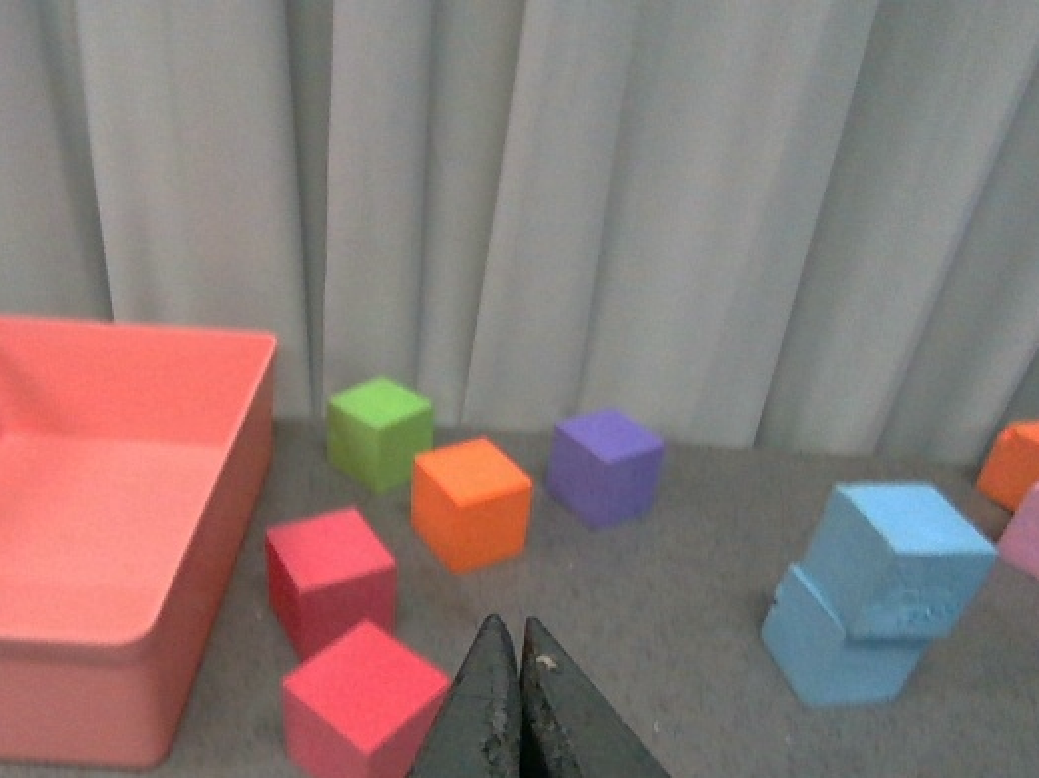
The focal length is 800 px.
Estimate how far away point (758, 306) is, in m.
0.640
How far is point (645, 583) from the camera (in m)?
0.551
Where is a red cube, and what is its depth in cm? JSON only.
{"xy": [363, 715], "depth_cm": 36.6}
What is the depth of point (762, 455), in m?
0.713
